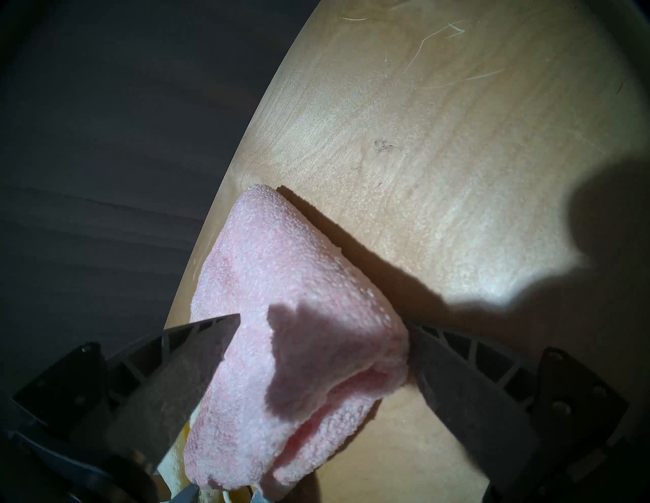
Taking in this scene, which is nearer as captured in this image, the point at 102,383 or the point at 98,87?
the point at 102,383

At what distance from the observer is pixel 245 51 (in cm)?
61.3

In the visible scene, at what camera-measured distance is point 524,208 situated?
81 millimetres

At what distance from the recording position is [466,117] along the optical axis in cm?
10.0

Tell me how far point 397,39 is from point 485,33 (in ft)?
0.19

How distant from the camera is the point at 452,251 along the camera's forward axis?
9.9 cm

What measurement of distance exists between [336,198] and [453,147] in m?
0.07

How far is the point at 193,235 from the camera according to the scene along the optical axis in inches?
40.25

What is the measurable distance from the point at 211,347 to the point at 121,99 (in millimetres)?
835

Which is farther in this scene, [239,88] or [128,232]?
[128,232]

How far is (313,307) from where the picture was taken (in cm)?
9.9

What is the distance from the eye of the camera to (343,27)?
0.561 ft

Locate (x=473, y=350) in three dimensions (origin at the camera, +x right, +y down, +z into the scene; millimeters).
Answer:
(47, 31, 71)

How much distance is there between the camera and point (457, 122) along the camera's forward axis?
10.4 centimetres

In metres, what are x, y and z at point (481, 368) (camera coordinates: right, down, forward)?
(0.050, 0.037, 0.070)

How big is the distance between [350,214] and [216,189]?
90.7cm

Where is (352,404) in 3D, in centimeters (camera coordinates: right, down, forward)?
(1.5, 7.4, 11.2)

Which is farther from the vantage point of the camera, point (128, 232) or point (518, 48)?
point (128, 232)

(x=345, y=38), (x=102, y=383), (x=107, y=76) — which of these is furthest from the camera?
(x=107, y=76)

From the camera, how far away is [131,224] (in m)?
0.86

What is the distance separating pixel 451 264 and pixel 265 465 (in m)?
0.14

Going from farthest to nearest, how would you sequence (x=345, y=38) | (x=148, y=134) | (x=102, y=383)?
(x=148, y=134), (x=345, y=38), (x=102, y=383)

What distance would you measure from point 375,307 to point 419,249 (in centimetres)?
3.7
